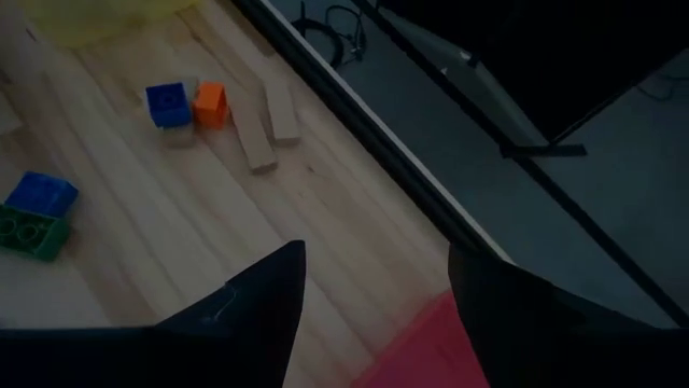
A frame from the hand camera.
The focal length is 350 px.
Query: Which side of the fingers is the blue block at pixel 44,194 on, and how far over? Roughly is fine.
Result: That's 26 centimetres to the left.
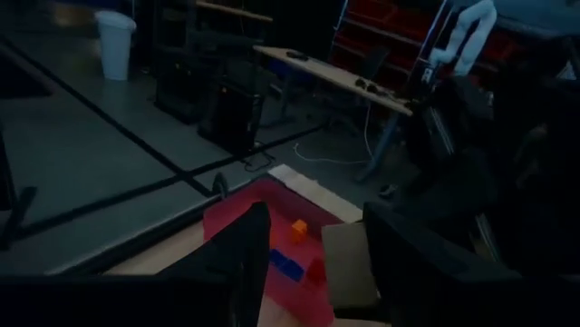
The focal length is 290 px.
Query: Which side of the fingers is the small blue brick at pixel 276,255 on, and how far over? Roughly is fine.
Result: That's 4 centimetres to the left.
